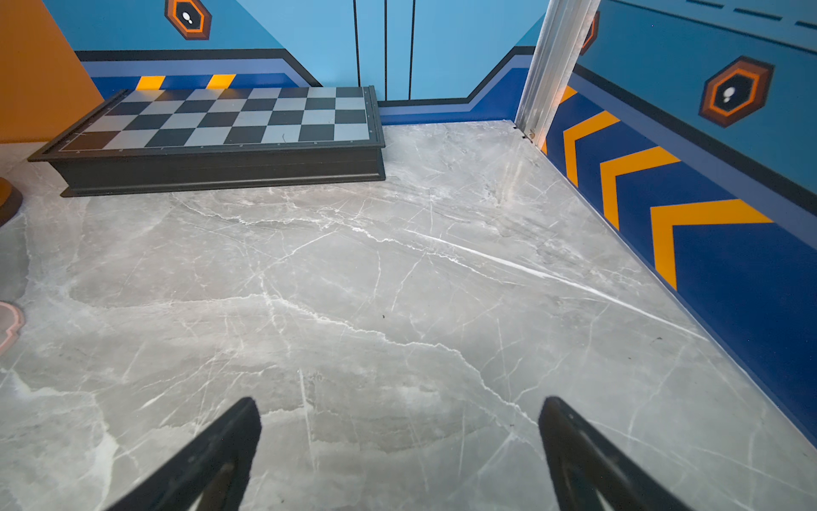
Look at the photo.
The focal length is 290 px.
Q1. Are my fingertips within 50 centimetres of the checkered board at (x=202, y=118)?
A1. Yes

